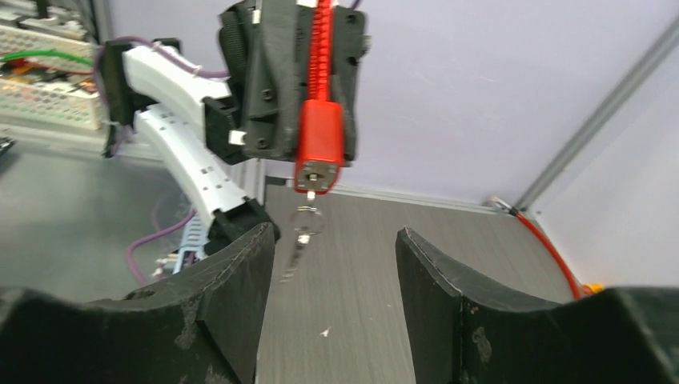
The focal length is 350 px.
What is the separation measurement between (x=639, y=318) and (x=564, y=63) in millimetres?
848

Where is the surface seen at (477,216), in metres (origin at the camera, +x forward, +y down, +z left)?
(0.859, 0.058, -0.339)

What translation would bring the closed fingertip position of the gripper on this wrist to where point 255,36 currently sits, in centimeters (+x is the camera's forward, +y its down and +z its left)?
(6.2, -11.3, 4.9)

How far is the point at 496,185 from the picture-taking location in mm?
937

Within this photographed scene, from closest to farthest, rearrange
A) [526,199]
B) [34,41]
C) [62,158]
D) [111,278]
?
1. [111,278]
2. [62,158]
3. [34,41]
4. [526,199]

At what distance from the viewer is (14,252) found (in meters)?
0.481

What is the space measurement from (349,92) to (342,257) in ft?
1.601

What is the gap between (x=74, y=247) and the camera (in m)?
0.511

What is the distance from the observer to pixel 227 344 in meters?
0.088

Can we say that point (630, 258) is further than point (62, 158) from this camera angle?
Yes

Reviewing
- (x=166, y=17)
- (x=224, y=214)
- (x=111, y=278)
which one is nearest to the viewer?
(x=224, y=214)

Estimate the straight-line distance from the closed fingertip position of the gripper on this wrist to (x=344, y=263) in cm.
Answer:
49.9

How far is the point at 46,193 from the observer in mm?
563

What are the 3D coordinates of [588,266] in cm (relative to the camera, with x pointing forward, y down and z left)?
(79.5, 17.1, -57.4)

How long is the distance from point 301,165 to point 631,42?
2.829 feet

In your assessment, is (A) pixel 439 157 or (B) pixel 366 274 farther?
(A) pixel 439 157

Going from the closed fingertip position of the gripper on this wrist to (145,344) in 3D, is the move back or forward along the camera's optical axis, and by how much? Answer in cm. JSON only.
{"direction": "back", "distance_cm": 9.6}

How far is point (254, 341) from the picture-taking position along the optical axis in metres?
0.115

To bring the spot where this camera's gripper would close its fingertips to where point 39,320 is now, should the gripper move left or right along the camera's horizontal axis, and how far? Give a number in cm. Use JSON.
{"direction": "left", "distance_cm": 2.9}

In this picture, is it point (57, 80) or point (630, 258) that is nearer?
point (630, 258)

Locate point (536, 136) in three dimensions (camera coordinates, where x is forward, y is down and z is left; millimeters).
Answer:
(833, -137, -474)

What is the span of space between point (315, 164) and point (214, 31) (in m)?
0.562

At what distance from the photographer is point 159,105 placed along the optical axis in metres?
0.490

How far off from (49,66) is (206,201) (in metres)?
0.659

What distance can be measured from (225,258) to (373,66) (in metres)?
0.633

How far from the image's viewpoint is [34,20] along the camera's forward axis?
894 millimetres

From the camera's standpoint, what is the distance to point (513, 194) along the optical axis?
972mm
